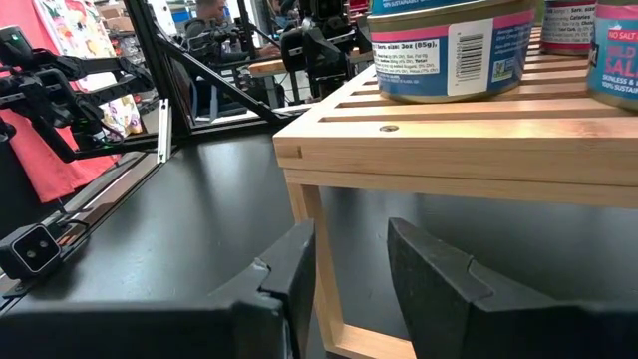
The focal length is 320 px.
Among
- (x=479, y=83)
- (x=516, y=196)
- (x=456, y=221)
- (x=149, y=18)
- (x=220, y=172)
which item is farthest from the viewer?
(x=149, y=18)

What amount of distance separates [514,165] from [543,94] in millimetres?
53

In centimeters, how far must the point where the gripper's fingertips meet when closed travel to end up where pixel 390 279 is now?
18.2

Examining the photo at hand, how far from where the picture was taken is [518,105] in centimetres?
13.7

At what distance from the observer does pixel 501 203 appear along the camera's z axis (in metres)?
0.331

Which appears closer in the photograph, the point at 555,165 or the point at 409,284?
the point at 409,284

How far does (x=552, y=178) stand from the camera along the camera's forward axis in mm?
112

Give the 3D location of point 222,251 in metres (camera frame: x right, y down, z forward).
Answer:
(-0.100, 0.077, 0.342)

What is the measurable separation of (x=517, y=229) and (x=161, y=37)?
70.7 centimetres

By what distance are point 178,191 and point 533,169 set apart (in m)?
0.469

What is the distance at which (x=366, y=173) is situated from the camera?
0.142 m

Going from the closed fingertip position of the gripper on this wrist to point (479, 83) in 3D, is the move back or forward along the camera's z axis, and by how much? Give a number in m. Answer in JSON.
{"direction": "forward", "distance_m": 0.040}

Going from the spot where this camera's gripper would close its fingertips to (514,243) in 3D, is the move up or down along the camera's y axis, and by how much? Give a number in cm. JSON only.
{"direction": "down", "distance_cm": 3.8}

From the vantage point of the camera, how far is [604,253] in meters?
0.255

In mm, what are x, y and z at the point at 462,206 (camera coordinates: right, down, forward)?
(152, 29, 337)

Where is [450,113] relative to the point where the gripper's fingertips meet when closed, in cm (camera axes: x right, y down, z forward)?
(4.7, -4.7, 3.1)

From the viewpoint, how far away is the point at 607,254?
25.3cm

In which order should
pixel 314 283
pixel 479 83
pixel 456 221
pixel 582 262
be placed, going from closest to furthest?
pixel 314 283 < pixel 479 83 < pixel 582 262 < pixel 456 221

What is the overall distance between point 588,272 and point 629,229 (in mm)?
71

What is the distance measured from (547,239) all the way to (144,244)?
41.8cm

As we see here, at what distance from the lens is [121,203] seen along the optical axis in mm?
489

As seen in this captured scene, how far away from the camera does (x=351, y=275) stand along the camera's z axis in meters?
0.281

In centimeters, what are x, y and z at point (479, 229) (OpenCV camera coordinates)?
(15.3, 4.8, 30.3)

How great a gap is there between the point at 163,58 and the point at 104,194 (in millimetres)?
313

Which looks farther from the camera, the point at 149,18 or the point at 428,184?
the point at 149,18

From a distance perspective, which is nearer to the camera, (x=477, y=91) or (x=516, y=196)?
(x=516, y=196)

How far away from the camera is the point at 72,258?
381 mm
